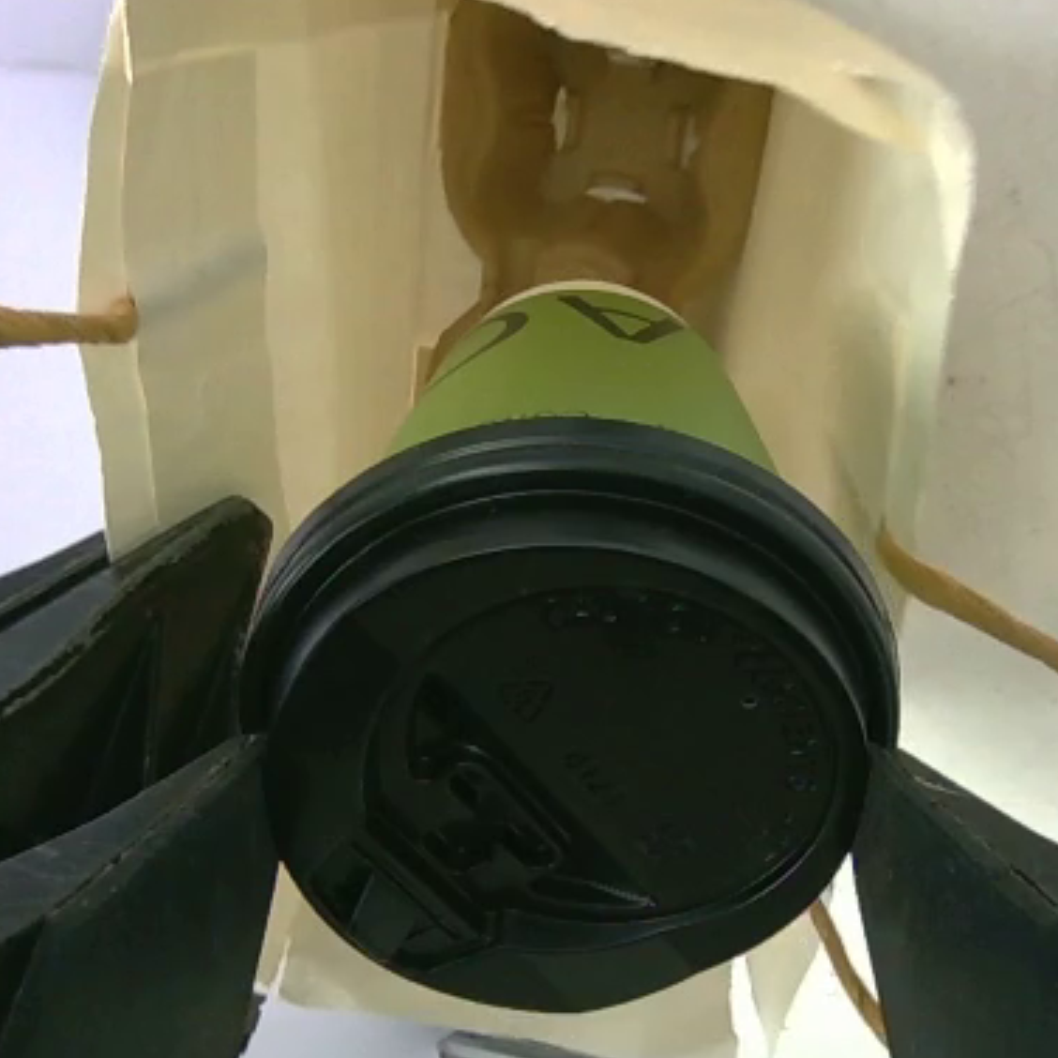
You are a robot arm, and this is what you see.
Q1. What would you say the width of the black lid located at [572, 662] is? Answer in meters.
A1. 0.079m.

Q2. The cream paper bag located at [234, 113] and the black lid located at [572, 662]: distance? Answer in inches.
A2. 5.4in.

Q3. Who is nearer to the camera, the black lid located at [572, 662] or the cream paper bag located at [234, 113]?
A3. The black lid.

